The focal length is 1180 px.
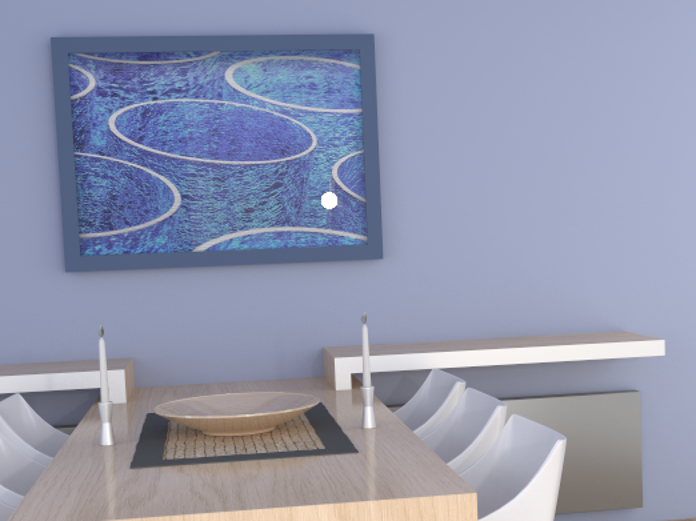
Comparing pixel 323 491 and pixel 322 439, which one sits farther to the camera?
pixel 322 439

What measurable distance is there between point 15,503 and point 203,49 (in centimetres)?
216

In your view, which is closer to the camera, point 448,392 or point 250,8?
point 448,392

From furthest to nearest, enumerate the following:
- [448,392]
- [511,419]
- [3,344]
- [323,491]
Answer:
[3,344] > [448,392] > [511,419] > [323,491]

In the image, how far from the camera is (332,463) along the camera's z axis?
117 inches

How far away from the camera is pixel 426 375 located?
492 cm

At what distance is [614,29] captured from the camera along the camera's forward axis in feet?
16.4

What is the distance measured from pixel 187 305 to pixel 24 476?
1335 millimetres

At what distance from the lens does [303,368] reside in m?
4.86

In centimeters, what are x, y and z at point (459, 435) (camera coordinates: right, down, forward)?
(36, 56, 375)

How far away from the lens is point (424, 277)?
4.91 m

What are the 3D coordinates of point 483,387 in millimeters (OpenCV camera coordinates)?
(571, 534, 4947)

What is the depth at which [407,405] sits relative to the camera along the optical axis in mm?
4344

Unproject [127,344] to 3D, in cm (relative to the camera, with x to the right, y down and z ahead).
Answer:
(-88, 34, 478)

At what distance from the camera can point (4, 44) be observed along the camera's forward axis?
4713 millimetres

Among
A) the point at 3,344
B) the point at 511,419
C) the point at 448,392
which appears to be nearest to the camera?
the point at 511,419

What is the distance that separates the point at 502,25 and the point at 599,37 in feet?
1.38

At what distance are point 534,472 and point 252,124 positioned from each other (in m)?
2.19

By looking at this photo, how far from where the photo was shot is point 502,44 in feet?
16.2

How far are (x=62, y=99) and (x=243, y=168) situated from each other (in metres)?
0.74

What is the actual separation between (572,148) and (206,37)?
5.15ft

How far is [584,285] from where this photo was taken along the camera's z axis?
4.99 meters

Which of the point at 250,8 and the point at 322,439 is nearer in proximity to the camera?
the point at 322,439
